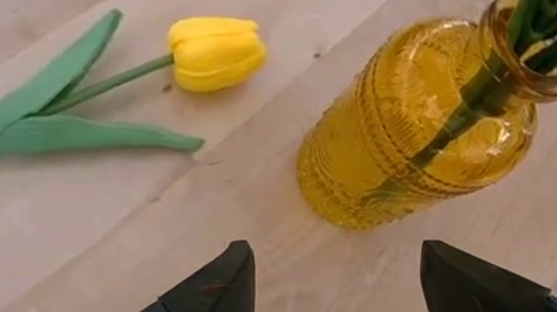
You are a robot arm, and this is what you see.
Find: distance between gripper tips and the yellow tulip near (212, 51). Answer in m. 0.129 meters
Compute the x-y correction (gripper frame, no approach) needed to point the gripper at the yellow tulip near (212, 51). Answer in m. 0.048 meters to the left; 0.045 meters up
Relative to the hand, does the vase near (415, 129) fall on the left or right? right
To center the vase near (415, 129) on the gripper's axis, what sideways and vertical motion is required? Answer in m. 0.029 meters to the right; 0.024 meters up
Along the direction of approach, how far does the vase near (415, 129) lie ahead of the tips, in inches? 1.8 inches
